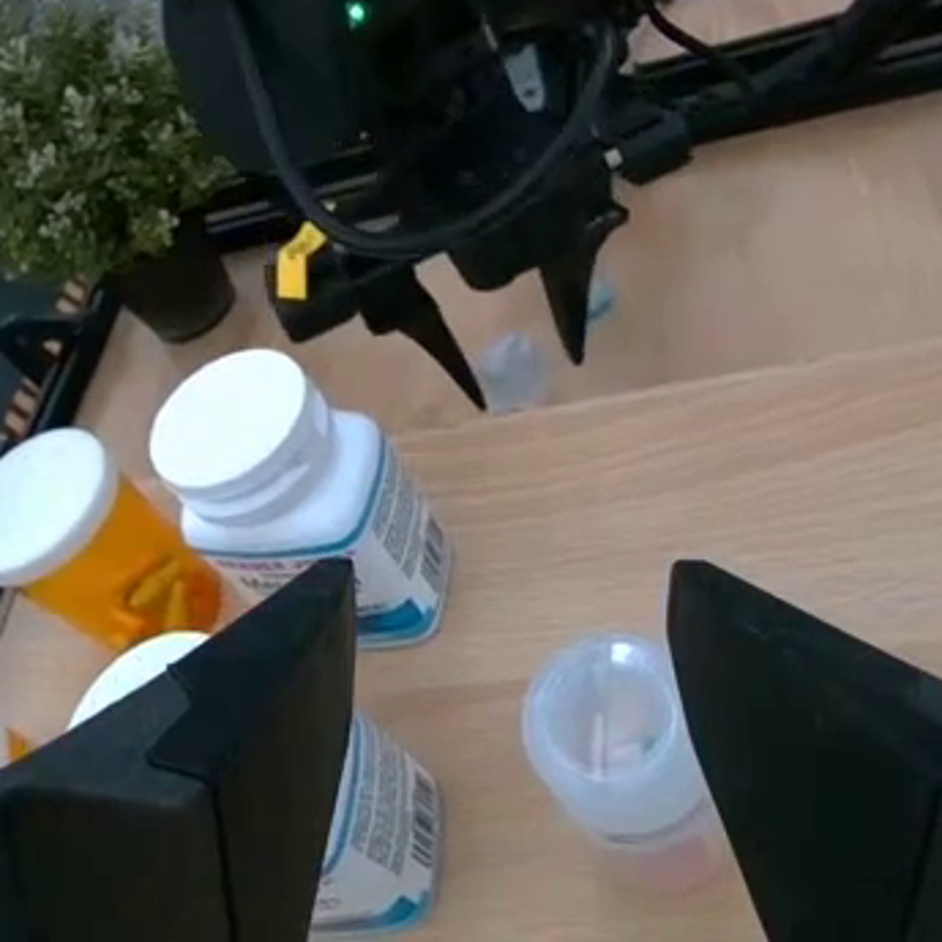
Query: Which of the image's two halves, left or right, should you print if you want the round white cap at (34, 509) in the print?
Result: left
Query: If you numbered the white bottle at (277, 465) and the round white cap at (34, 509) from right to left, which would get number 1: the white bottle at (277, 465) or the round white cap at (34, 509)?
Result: the white bottle
